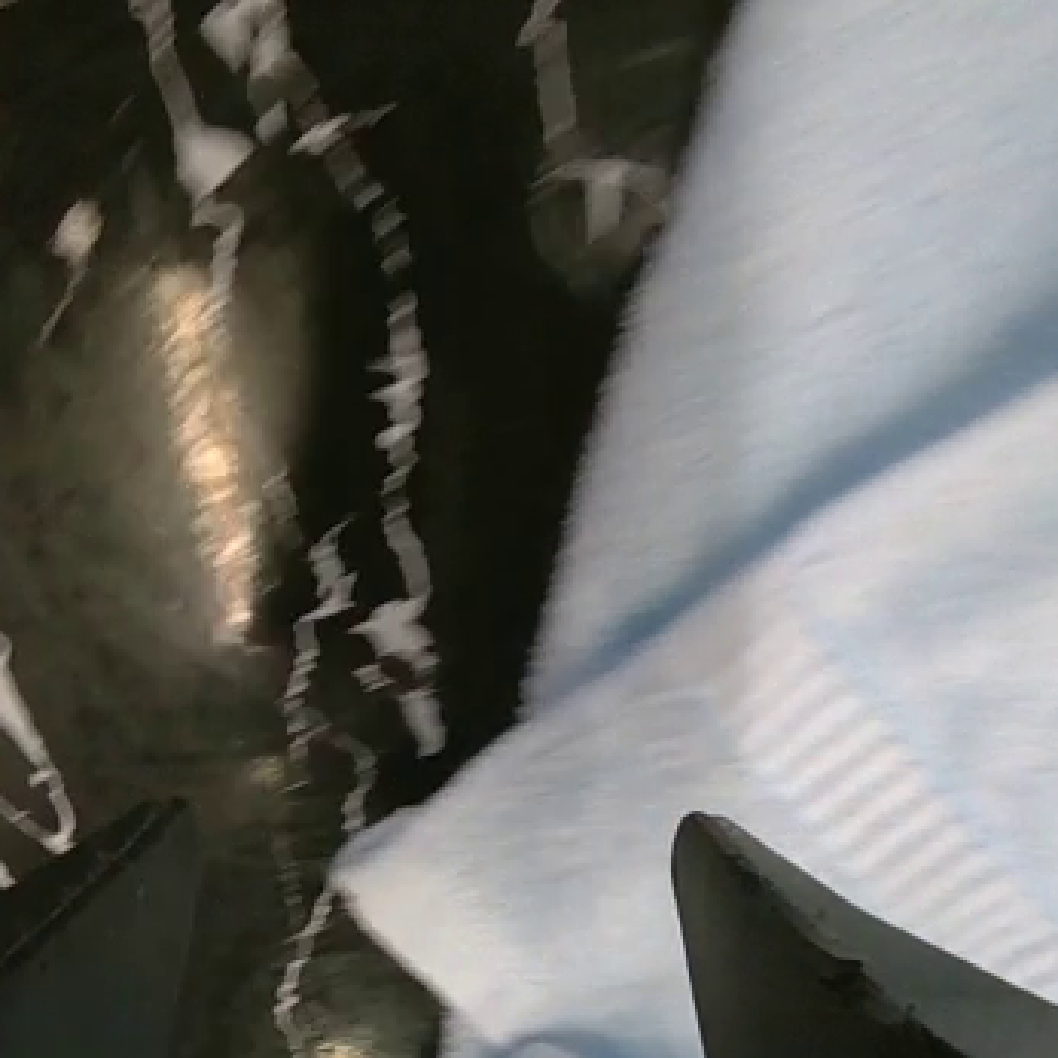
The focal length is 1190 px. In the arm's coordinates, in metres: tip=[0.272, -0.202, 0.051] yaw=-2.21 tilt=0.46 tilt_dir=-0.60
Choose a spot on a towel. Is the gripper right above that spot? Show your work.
Towel: pixel (989, 559)
Spot straight below the gripper: (442, 713)
Offset right in the picture ≈ 0.073 m
Offset up in the picture ≈ 0.032 m
Picture right, in the arm's axes = (cos(yaw), sin(yaw)) = (cos(-2.21), sin(-2.21)) = (-0.597, -0.803)
Picture up, in the arm's axes = (-sin(yaw), cos(yaw)) = (0.803, -0.597)
Move = offset right * picture right + offset up * picture up = 0.073 * (-0.597, -0.803) + 0.032 * (0.803, -0.597) = (-0.018, -0.078) m
Goal = tip + move = (0.272, -0.202) + (-0.018, -0.078) = (0.254, -0.280) m
Distance to move = sqrt((-0.018)^2 + (-0.078)^2) = 0.080 m
Lined up (within 0.02 m)? 0.080 >= 0.02, so no
